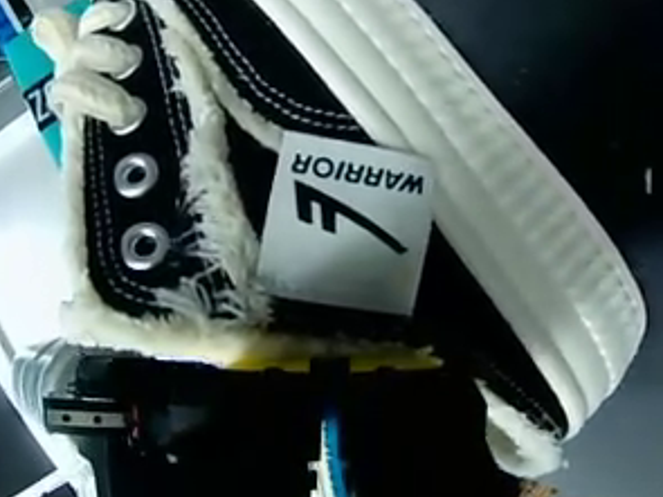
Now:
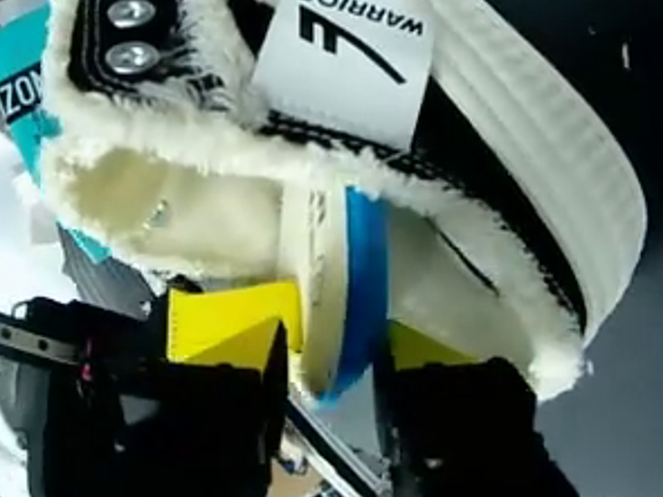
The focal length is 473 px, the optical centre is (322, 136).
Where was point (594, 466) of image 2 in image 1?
[604, 475]
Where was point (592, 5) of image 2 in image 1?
[614, 116]
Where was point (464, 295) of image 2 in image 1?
hidden
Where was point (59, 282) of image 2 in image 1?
hidden
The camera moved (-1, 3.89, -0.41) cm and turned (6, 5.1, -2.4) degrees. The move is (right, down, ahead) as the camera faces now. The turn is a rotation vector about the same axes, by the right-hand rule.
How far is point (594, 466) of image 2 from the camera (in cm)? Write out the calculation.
Same point in image 1: (604, 475)
Lens distortion: too large to triangulate
Estimated depth ≈ 17.3 cm
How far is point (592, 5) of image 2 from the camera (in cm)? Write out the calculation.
Same point in image 1: (614, 116)
Lens distortion: too large to triangulate
Estimated depth ≈ 9.7 cm
